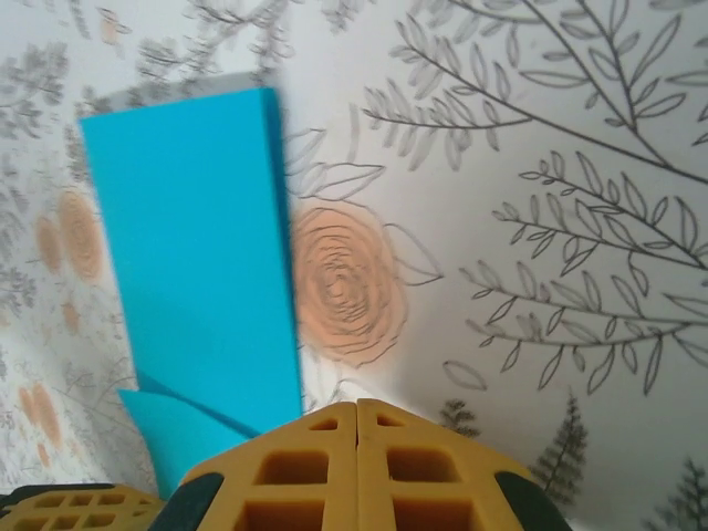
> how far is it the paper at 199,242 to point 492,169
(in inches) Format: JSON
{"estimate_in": 3.5}
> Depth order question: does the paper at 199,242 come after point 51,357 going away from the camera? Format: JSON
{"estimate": false}
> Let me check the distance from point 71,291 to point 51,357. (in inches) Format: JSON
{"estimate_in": 2.9}
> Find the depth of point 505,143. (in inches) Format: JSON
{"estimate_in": 2.9}
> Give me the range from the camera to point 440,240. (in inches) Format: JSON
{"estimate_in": 3.3}
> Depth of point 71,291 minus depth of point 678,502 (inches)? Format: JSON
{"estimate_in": 5.7}
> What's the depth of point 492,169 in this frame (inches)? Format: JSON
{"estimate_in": 3.0}
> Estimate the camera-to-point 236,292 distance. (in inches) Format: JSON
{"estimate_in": 4.9}
